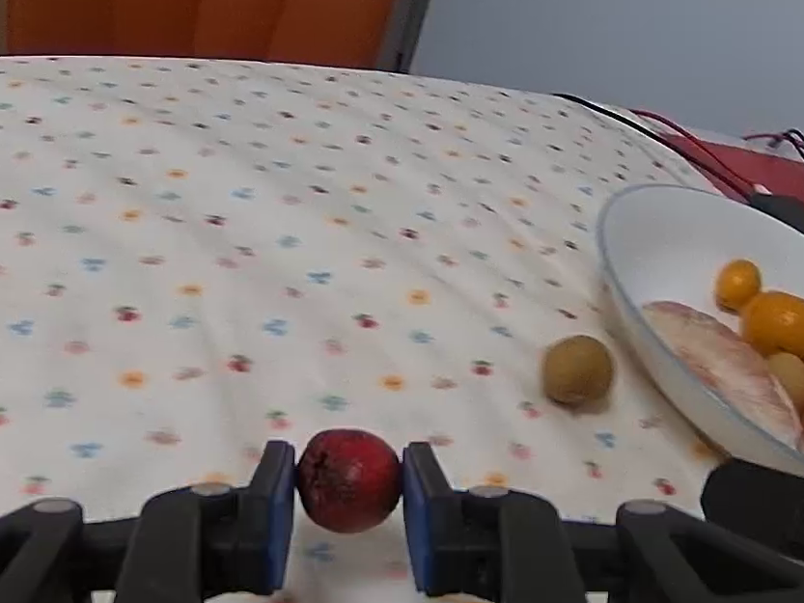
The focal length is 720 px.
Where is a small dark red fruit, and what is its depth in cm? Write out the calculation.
Location: (347, 470)
Edges: (348, 428), (348, 533)
Apparent span = 533 - 428 = 105 px
Physical span: about 2.2 cm
Distance = focal length * physical span / apparent span = 720 * 2.2 / 105 = 15.1 cm
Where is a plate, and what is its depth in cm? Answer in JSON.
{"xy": [663, 239], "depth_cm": 33.3}
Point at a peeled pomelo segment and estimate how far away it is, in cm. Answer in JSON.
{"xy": [711, 352], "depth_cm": 25.7}
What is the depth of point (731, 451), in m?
0.230
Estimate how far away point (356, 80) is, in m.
0.469
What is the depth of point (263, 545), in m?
0.099
